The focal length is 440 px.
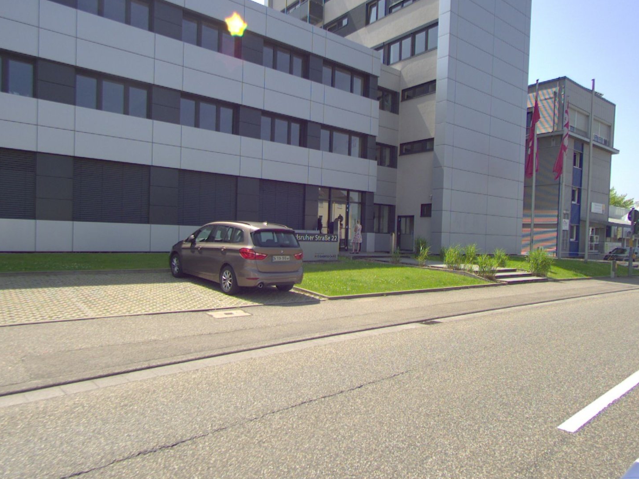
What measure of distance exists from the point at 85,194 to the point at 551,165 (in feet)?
109

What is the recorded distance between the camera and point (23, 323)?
6308 mm

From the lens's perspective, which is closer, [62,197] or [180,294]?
[180,294]

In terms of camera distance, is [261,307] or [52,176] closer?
[261,307]

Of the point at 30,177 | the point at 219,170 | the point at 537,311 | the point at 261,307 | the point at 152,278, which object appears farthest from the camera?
the point at 219,170

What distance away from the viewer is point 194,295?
938 centimetres

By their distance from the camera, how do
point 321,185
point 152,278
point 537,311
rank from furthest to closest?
1. point 321,185
2. point 152,278
3. point 537,311

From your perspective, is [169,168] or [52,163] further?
[169,168]

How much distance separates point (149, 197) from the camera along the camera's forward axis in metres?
17.2

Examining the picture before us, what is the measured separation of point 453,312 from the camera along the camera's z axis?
9489 mm

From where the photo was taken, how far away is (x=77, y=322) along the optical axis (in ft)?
21.6

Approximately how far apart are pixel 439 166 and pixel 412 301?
53.2 feet

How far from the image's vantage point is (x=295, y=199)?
2196 cm

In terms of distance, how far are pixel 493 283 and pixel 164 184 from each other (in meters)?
12.8

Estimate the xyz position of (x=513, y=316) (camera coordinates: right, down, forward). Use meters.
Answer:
(4.00, 1.54, 9.29)

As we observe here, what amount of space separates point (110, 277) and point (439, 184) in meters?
18.9

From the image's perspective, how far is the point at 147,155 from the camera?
55.6 feet

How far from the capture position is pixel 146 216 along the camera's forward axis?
17231mm

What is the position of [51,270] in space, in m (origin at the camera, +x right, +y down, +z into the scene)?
(-6.92, 0.76, 10.99)

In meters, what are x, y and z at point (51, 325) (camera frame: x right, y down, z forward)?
(-4.00, 1.23, 6.35)

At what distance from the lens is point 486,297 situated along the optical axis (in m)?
11.8

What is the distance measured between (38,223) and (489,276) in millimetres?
15553

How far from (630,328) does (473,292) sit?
14.9 ft
